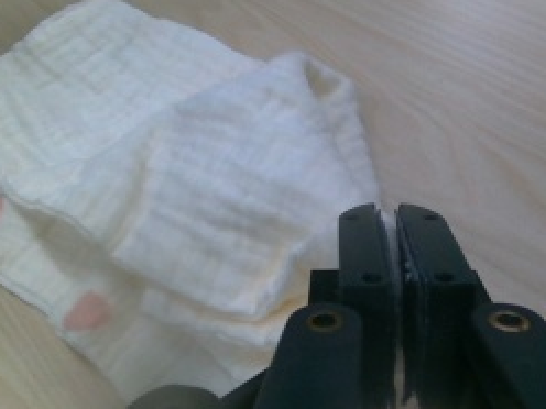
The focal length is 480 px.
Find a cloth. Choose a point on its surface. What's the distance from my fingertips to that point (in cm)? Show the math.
Where the fingertips would meet: at (382, 242), depth ≈ 11.2 cm
Cloth: at (166, 179), depth ≈ 17.2 cm
Ahead = object depth - fingertip depth = 17.2 - 11.2 = 6.0 cm
Right of the fingertips ≈ -7.3 cm
Down from the fingertips ≈ -1.9 cm
Distance = sqrt(ahead^2 + right^2 + down^2) = sqrt(6.0^2 + (-7.3)^2 + (-1.9)^2) = 9.6 cm
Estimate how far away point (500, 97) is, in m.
0.196
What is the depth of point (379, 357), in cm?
7.7
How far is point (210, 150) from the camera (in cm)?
17.5
